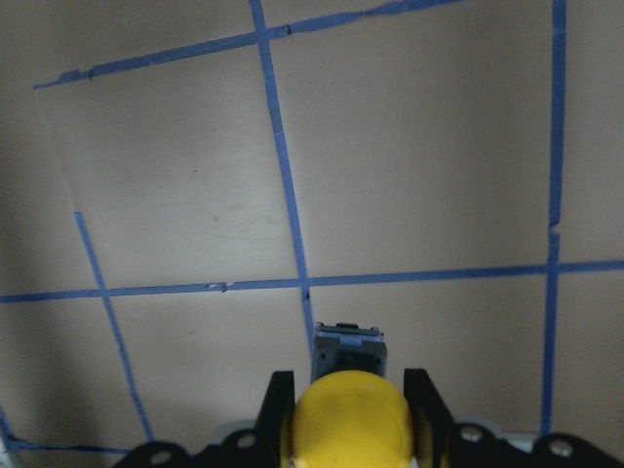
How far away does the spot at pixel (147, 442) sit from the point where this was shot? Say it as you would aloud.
sixty-two centimetres

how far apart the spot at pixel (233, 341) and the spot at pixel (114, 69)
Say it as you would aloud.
thirty-one centimetres

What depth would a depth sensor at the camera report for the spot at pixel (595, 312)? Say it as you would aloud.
forty-three centimetres

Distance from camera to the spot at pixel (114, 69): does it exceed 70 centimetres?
no

